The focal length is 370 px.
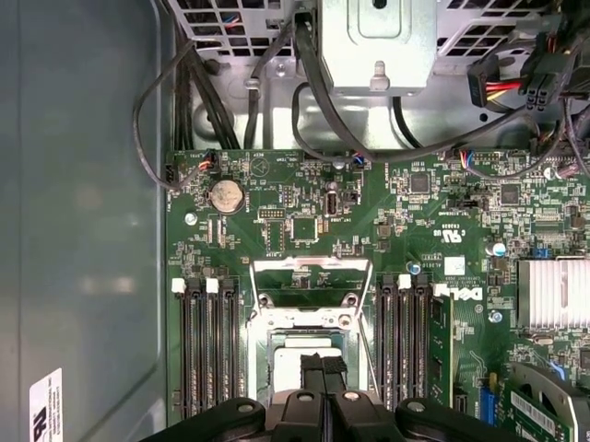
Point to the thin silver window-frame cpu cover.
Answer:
[312, 263]

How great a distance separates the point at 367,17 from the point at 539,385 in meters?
0.198

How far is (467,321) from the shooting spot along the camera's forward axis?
0.764 ft

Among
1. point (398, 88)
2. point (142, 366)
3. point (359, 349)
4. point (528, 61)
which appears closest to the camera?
point (398, 88)

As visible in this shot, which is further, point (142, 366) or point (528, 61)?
point (142, 366)

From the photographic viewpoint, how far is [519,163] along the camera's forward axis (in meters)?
0.232

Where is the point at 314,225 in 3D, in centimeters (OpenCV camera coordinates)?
(1.2, -0.1, 23.2)

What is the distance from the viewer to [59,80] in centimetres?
13.1

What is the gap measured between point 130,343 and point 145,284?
0.034 m

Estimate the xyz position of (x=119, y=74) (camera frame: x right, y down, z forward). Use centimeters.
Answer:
(-8.6, -7.4, 17.6)

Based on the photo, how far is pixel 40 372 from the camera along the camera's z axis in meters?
0.121

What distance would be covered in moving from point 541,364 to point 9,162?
0.295m

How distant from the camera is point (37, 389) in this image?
4.74 inches

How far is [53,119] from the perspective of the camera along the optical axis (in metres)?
0.128

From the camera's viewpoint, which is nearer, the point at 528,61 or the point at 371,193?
the point at 528,61

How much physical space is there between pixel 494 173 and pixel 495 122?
34 millimetres

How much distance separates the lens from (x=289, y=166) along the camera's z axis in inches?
9.15

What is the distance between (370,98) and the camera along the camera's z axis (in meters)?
0.245
